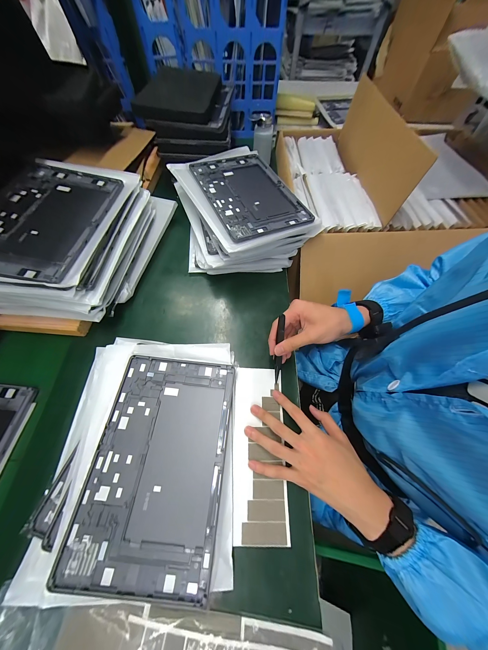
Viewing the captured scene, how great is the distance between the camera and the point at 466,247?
31.5 cm

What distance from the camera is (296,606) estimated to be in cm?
23.2

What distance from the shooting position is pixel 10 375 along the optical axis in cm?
33.5

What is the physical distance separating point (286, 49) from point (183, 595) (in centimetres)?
252.8

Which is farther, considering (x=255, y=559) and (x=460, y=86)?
(x=460, y=86)

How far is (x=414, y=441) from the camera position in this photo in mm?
249

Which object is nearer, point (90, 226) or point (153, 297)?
point (90, 226)

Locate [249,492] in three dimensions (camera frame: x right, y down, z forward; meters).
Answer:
(0.008, 0.225, 0.277)

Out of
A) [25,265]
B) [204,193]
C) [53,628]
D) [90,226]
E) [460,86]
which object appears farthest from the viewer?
[460,86]

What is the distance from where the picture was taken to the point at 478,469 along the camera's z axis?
193mm

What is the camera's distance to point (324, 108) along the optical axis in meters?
0.729

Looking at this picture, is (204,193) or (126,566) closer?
(126,566)

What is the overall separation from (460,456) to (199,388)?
0.310 meters

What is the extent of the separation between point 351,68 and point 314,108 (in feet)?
4.205

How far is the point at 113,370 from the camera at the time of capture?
1.056ft

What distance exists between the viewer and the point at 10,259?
0.960 ft

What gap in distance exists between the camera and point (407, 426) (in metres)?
0.262

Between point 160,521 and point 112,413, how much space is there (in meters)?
0.147

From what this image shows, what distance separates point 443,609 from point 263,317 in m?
0.394

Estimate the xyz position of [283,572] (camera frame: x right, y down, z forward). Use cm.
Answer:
(4.6, 29.2, 24.3)

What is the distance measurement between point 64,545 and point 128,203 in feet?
1.684

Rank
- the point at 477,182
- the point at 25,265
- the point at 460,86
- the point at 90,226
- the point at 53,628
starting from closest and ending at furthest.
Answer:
1. the point at 53,628
2. the point at 25,265
3. the point at 90,226
4. the point at 477,182
5. the point at 460,86

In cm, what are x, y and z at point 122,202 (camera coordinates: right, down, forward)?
(-23.1, -23.3, 39.2)
